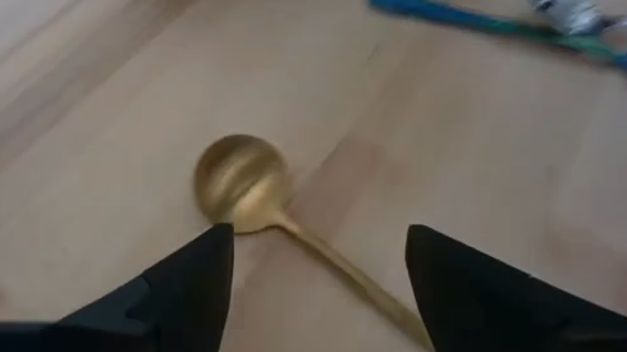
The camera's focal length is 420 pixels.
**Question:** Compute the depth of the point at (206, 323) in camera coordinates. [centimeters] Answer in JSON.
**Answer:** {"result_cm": 8.0}

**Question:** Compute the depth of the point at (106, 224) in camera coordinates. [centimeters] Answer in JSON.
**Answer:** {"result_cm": 16.1}

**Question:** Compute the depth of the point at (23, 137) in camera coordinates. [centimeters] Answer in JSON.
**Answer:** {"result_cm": 17.2}

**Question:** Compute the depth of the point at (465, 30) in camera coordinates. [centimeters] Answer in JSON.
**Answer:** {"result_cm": 22.9}

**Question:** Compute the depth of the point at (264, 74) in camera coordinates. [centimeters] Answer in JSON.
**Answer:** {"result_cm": 20.1}

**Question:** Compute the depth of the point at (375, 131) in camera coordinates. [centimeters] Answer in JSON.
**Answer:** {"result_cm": 19.5}

